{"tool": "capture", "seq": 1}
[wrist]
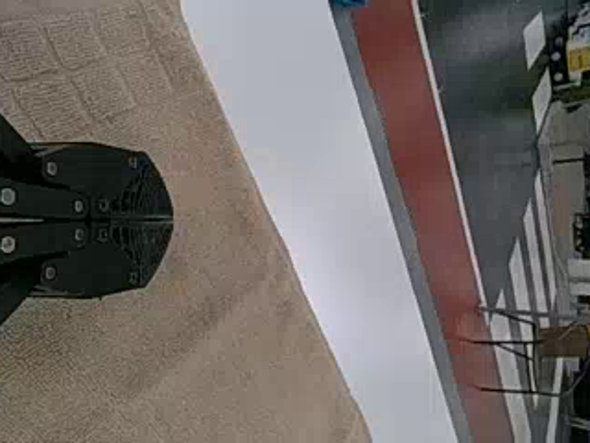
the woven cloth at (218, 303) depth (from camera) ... 0.28 m.
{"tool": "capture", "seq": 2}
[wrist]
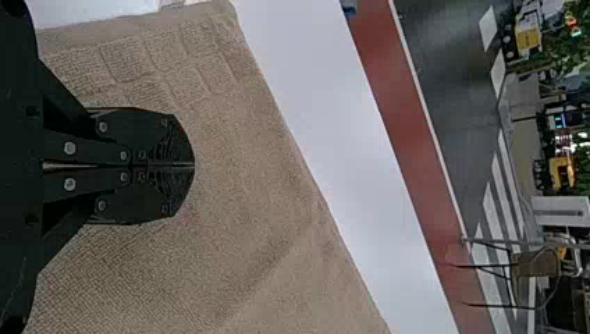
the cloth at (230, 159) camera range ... 0.24 m.
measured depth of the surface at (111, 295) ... 0.17 m.
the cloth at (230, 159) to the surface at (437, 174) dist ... 3.00 m.
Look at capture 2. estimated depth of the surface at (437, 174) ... 2.89 m.
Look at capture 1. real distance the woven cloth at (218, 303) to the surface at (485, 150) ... 3.95 m.
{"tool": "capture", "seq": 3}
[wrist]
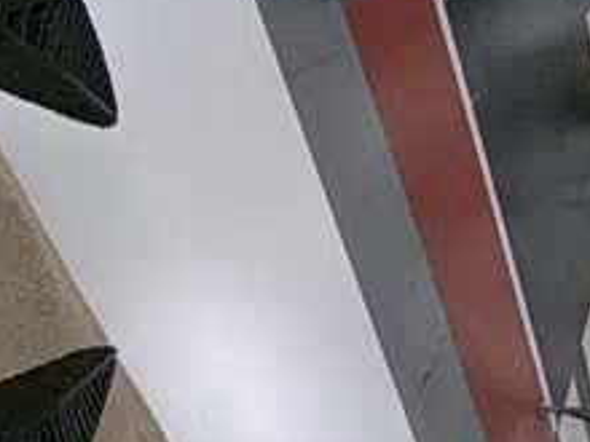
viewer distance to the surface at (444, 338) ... 2.38 m.
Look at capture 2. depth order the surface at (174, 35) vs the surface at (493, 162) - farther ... The surface at (493, 162).
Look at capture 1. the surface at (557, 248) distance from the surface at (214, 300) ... 7.45 m.
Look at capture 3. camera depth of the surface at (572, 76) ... 4.87 m.
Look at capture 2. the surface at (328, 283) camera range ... 0.31 m.
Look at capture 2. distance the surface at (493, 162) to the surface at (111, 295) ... 5.55 m.
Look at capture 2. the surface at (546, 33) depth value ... 6.97 m.
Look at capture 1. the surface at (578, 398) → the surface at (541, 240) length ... 3.94 m.
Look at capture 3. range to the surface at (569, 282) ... 4.06 m.
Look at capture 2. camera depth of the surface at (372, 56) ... 2.18 m.
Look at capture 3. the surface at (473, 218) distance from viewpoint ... 2.76 m.
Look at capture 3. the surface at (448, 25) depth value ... 2.81 m.
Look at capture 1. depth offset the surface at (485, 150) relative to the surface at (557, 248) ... -2.63 m.
